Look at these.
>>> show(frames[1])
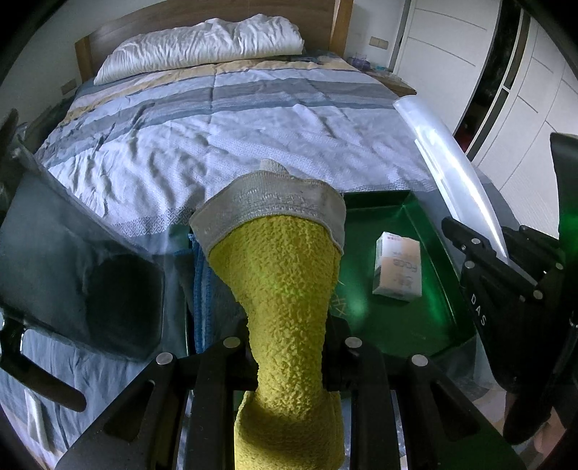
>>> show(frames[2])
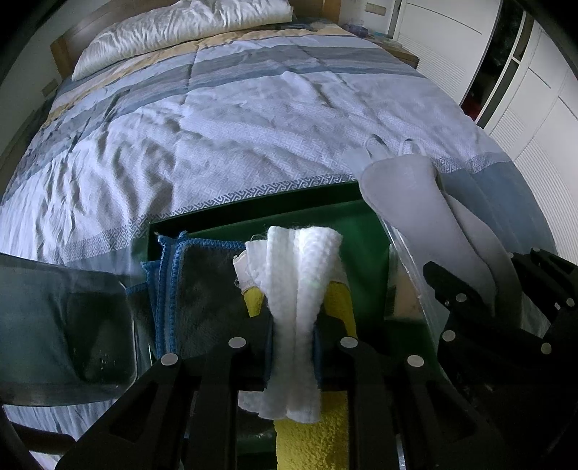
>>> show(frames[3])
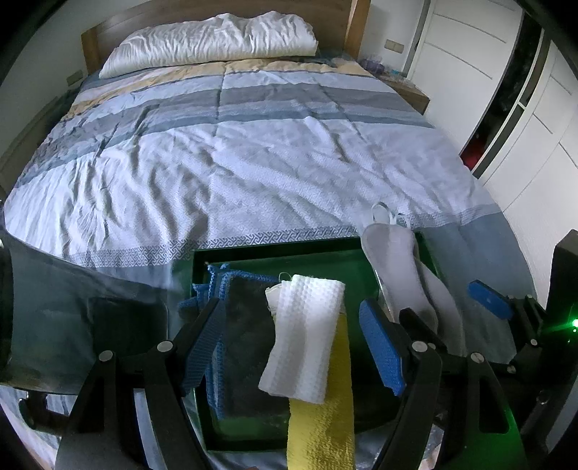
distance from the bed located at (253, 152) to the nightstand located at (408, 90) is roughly 136.6 centimeters
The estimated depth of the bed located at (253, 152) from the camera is 36.8 centimeters.
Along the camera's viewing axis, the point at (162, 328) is 21.4 centimeters out.
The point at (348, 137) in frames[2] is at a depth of 26.4 centimeters.
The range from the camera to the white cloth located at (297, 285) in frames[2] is 10.6 centimeters.
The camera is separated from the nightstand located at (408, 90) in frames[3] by 104.9 centimeters.
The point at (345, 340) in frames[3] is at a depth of 17.8 centimeters.
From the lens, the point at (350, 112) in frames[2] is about 29.5 centimeters away.
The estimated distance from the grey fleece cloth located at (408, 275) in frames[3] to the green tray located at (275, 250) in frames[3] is 15.0 centimeters.
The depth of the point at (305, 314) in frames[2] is 9.9 centimeters.
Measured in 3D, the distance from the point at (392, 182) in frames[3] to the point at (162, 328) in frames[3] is 42.5 centimeters.
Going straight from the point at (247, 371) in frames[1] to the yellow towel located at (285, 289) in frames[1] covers 3.4 centimeters.
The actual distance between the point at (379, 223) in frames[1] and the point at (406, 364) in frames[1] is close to 24.5 centimeters.
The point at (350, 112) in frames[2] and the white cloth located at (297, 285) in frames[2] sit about 30.8 centimeters from each other.
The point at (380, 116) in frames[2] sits 29.9 centimeters from the camera.
